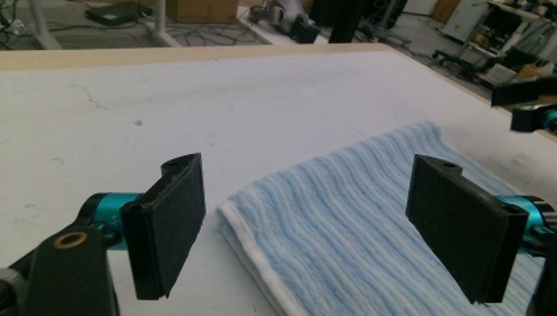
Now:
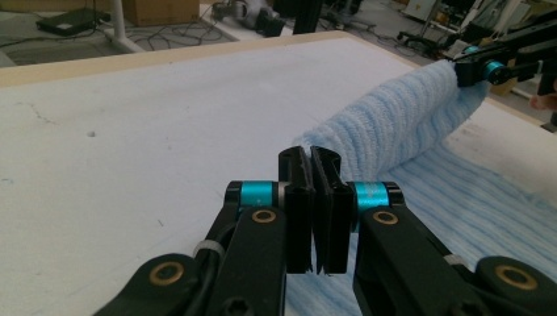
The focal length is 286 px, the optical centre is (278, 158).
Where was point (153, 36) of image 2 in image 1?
[190, 32]
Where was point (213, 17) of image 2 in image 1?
[249, 20]
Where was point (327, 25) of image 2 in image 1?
[362, 37]
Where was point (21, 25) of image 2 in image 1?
[71, 13]
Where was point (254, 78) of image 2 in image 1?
[297, 83]
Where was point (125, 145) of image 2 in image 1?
[169, 137]
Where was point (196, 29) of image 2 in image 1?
[232, 30]
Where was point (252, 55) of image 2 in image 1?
[296, 60]
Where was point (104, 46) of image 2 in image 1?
[143, 39]
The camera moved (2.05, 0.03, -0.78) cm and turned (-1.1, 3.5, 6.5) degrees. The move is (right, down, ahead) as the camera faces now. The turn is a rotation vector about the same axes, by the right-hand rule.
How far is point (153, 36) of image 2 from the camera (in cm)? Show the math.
Same point in image 1: (190, 32)
Lens distortion: small
Corrected for the turn = (190, 32) rotated by (1.1, -3.5, -6.5) degrees = (155, 35)
Disparity in x = 155 − 153 = 2 px, too small to triangulate
Estimated depth ≈ 194.0 cm
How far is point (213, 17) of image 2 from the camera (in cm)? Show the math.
Same point in image 1: (249, 20)
Lens distortion: small
Corrected for the turn = (249, 20) rotated by (1.1, -3.5, -6.5) degrees = (215, 17)
Disparity in x = 215 − 213 = 2 px, too small to triangulate
Estimated depth ≈ 239.9 cm
